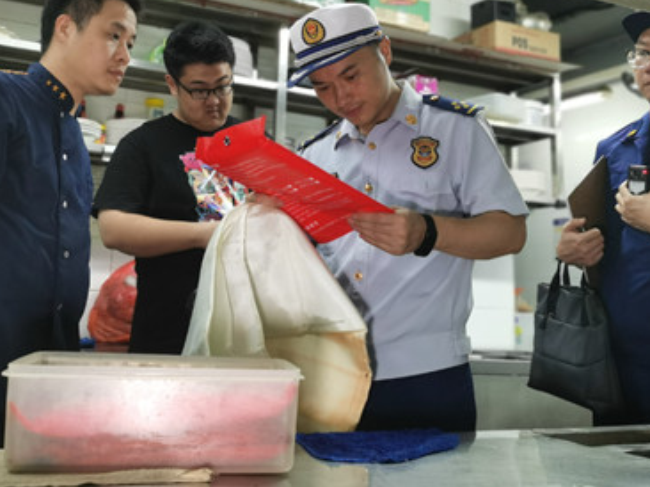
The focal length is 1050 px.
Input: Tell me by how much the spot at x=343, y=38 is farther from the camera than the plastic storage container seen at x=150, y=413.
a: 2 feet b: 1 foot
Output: a
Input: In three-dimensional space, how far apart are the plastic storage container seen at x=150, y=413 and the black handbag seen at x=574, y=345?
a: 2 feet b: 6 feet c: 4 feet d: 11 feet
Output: c
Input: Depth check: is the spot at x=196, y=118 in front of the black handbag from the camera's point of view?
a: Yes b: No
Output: b
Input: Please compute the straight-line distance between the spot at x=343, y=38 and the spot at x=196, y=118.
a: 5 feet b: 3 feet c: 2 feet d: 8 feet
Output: c
